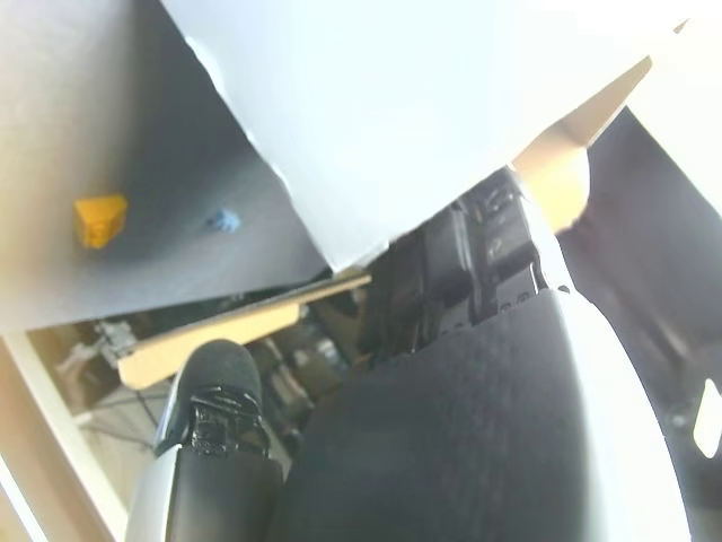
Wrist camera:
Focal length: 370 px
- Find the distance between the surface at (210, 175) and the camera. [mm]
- Approximately 313 millimeters.
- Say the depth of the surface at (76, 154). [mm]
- Approximately 219 millimeters.
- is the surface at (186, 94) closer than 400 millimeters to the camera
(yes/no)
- Yes.
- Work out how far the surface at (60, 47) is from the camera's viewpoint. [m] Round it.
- Approximately 0.17 meters.
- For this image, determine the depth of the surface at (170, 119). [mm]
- Approximately 239 millimeters.
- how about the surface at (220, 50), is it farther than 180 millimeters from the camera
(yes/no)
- No.
